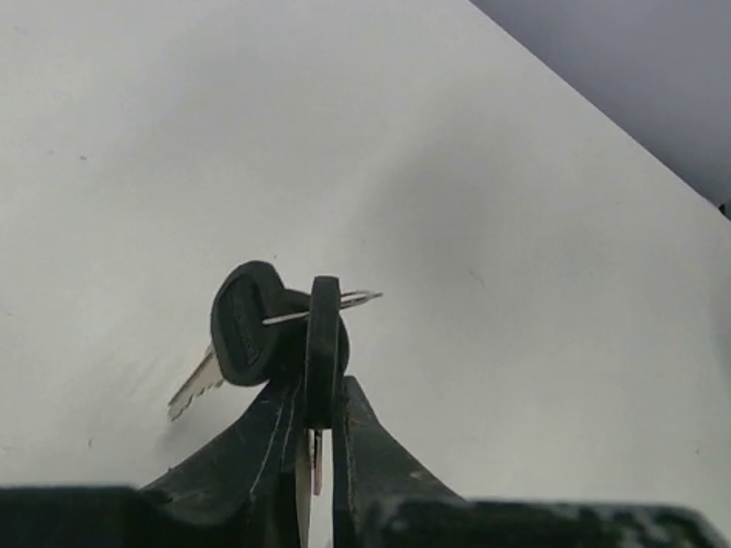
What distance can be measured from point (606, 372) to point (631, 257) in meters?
0.120

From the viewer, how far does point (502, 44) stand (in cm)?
51.4

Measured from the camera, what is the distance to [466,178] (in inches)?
14.51

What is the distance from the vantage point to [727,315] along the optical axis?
1.470 ft

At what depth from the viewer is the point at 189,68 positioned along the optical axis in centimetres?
29.6

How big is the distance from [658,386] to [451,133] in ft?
0.639

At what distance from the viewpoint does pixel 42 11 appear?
267 millimetres

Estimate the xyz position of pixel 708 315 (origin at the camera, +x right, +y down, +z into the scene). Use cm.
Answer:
(24.2, 2.9, 43.3)

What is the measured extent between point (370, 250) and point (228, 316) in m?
0.152

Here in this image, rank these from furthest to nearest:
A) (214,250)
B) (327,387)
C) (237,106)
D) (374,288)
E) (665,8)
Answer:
(665,8)
(237,106)
(374,288)
(214,250)
(327,387)

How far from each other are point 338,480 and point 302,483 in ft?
0.053

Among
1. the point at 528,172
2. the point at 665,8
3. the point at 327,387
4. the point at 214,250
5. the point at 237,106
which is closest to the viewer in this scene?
the point at 327,387

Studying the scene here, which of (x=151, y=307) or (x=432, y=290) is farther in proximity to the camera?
(x=432, y=290)

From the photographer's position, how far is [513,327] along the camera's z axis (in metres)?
0.312

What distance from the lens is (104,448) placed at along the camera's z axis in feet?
0.583

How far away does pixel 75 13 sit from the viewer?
0.277 meters

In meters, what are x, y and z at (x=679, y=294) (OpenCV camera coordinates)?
(0.217, 0.015, 0.426)

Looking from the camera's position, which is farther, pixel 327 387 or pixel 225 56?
pixel 225 56

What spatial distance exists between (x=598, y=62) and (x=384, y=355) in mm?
455

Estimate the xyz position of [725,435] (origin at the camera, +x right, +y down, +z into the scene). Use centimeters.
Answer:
(21.3, 9.6, 35.9)

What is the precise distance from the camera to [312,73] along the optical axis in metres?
0.346

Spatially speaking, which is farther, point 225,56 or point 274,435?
point 225,56

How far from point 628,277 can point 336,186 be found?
0.215 m
